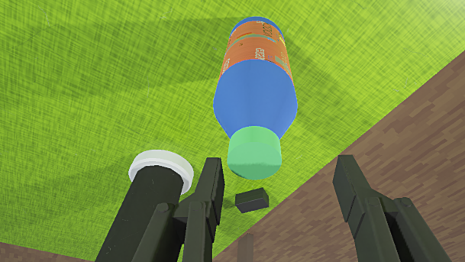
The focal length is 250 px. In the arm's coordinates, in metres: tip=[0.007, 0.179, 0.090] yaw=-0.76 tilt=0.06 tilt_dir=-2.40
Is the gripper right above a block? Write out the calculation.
Block: at (252, 200)
Where the gripper would land: (277, 142)
Gap right in the picture ≈ -0.029 m
Gap up in the picture ≈ -0.233 m
Picture right, in the arm's axes = (cos(yaw), sin(yaw)) = (cos(-0.76), sin(-0.76)) = (0.725, -0.689)
Picture up, in the arm's axes = (-sin(yaw), cos(yaw)) = (0.689, 0.725)
Move = gap right × picture right + gap up × picture up = -0.029 × (0.725, -0.689) + (-0.233) × (0.689, 0.725) = (-0.182, -0.149) m
Goal = tip + move = (0.007, 0.179) + (-0.182, -0.149) = (-0.175, 0.030) m
Length of the move = √((-0.182)² + (-0.149)²) = 0.235 m
Lined up (within 0.02 m)? 0.235 ≥ 0.02, so no
